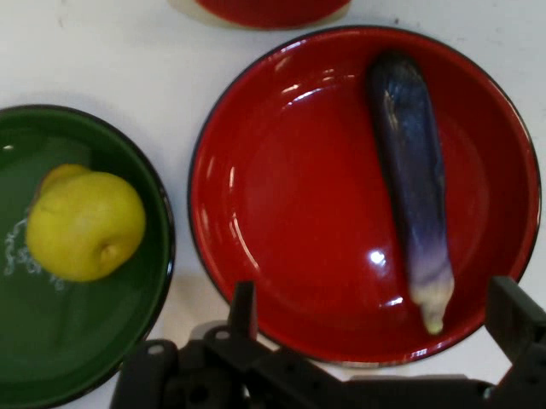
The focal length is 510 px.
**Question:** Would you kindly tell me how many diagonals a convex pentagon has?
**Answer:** Five diagonals

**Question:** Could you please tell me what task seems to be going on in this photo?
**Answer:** A gripper seems to be positioned to pick up or place produce on colorful dishes.

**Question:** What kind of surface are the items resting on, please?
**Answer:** A white tabletop

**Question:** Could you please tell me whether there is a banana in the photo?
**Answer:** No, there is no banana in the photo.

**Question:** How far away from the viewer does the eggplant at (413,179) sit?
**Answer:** 0.366 m

